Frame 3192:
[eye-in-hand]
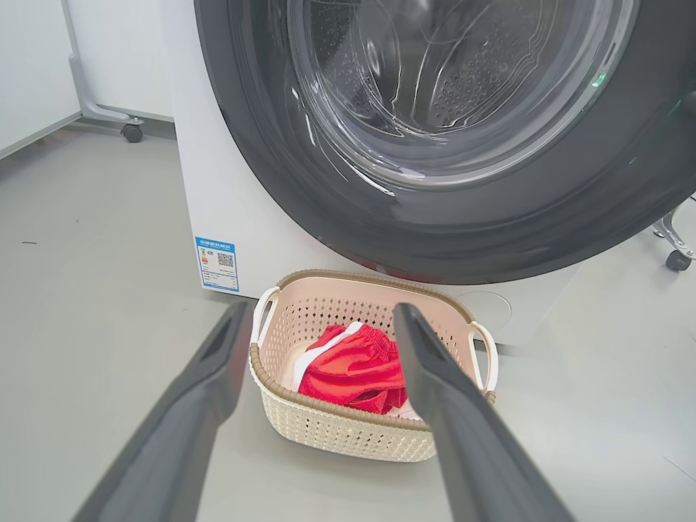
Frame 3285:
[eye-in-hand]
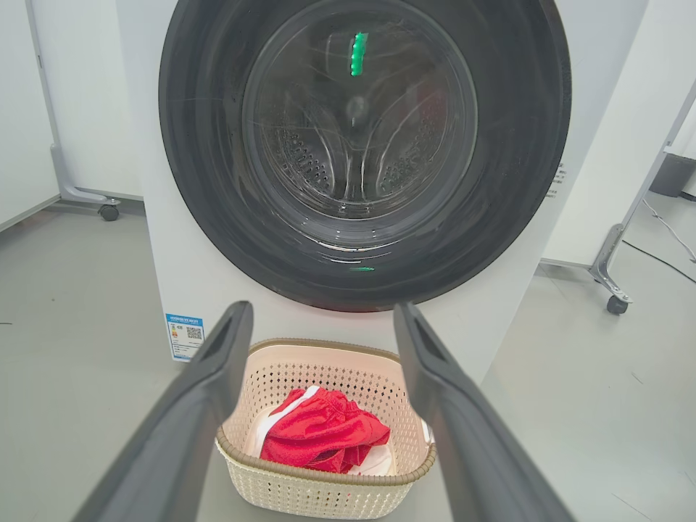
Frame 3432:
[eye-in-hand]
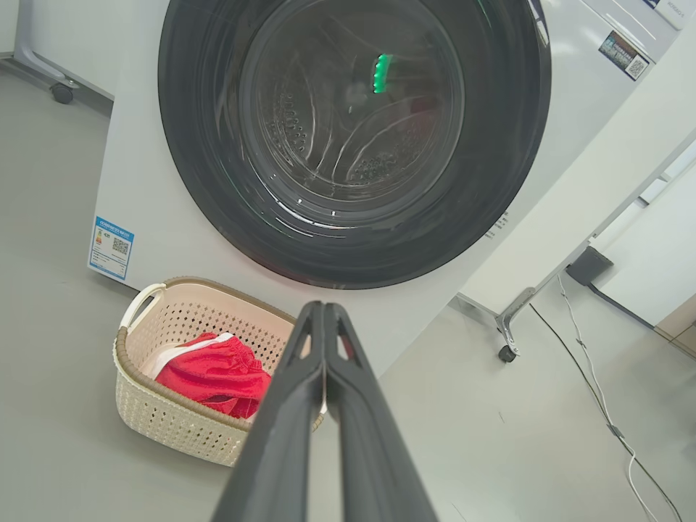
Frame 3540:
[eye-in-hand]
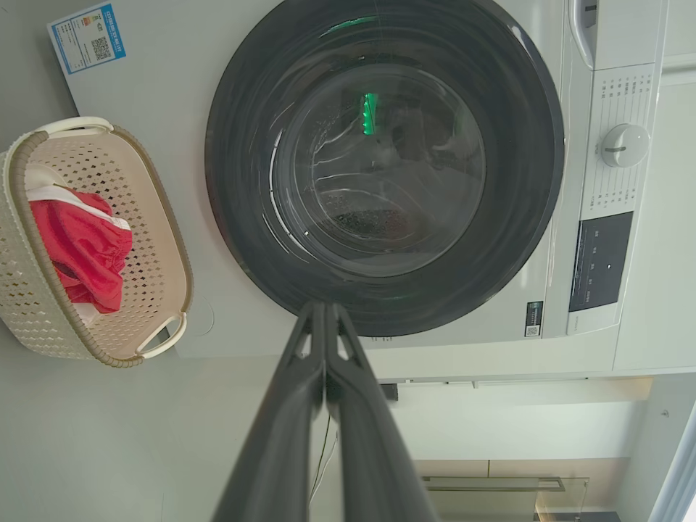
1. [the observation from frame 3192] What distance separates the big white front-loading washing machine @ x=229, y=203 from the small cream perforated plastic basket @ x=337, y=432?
33.2 centimeters
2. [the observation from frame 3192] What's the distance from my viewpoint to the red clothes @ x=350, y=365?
41.2 centimeters
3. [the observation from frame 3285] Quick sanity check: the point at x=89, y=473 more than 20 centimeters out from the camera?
Yes
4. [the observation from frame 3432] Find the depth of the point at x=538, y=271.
112.2 centimeters
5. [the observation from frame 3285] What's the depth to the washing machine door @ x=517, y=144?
40.5 centimeters
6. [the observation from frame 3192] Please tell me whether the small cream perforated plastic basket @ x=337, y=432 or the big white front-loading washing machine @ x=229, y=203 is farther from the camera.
The big white front-loading washing machine
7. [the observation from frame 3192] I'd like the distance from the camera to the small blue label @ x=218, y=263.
55.5 centimeters
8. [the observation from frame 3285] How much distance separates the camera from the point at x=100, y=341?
58.5 centimeters
